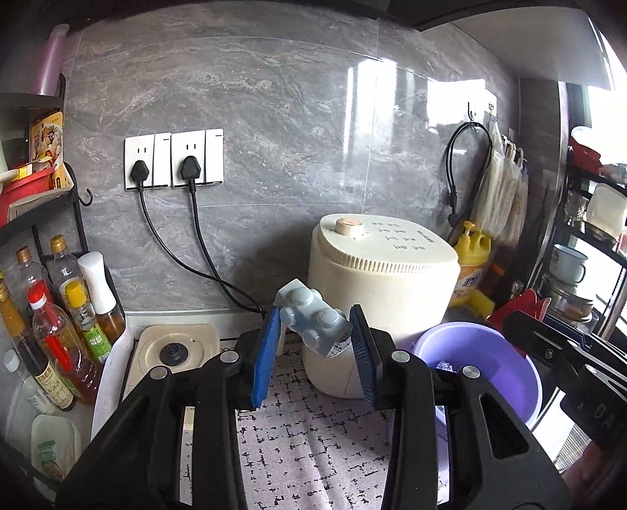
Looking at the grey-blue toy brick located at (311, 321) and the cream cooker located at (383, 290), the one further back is the cream cooker.
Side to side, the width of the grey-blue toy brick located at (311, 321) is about 0.021 m.
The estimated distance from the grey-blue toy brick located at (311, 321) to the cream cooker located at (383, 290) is 0.158 m.
